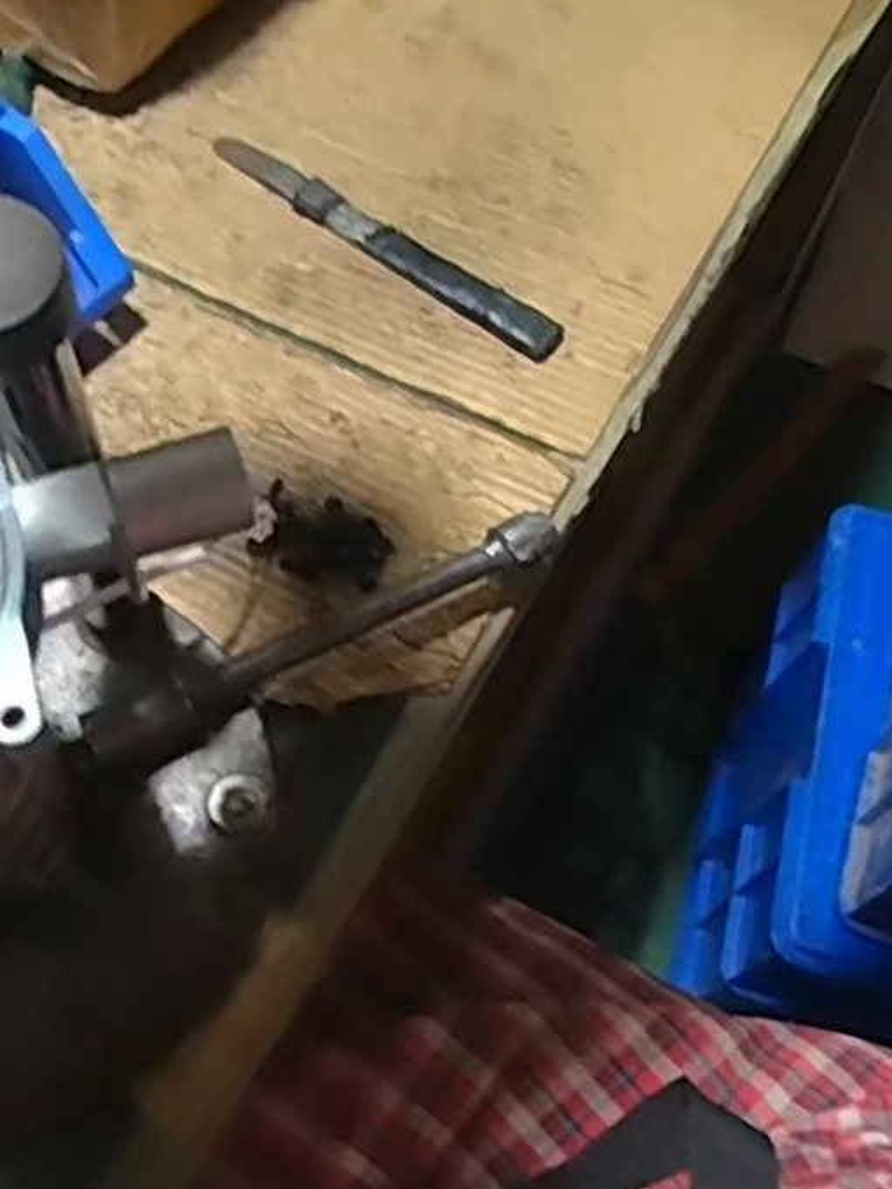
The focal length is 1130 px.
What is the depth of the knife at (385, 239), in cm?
50.3
